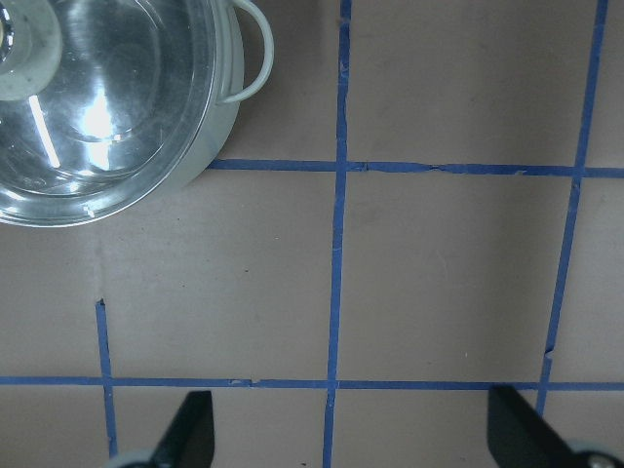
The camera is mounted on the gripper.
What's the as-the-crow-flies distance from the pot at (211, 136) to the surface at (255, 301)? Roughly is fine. 20 cm
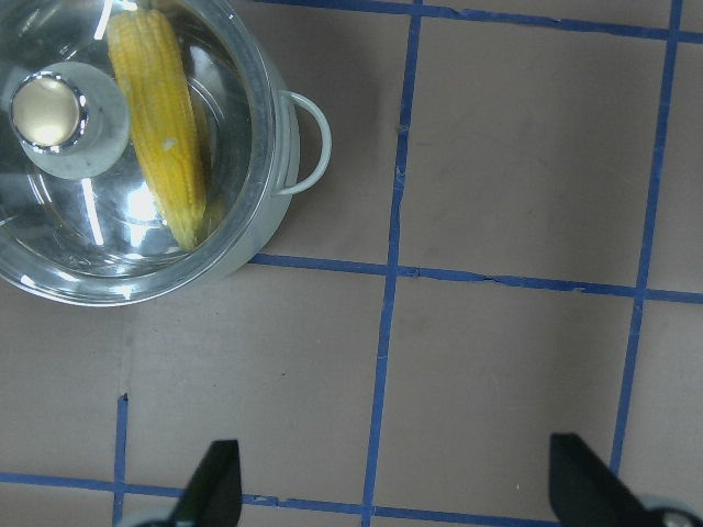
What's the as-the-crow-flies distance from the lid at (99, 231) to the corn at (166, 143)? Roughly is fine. 9 cm
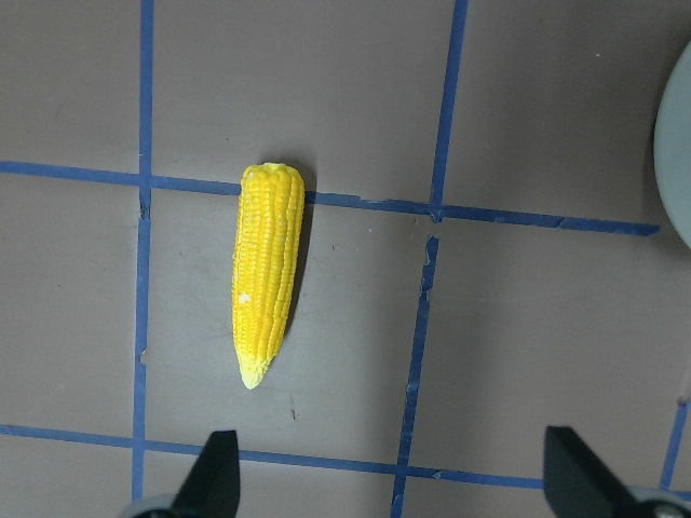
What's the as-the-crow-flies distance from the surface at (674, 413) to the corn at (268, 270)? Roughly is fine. 38 cm
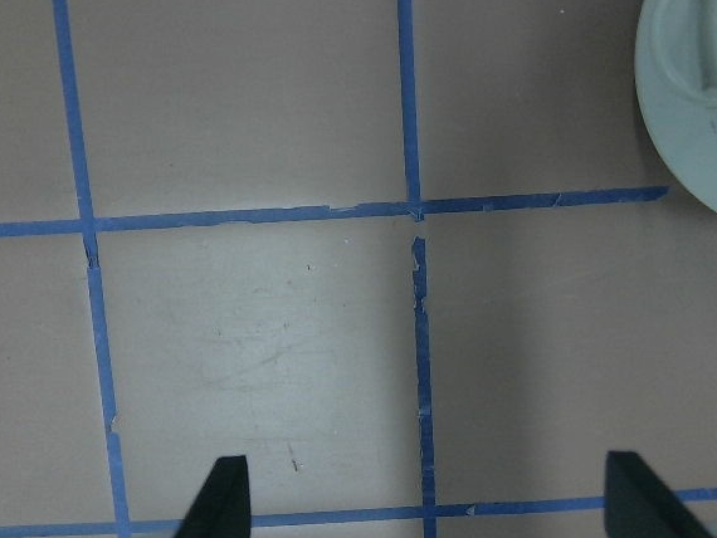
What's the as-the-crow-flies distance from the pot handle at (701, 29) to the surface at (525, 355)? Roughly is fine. 24 cm
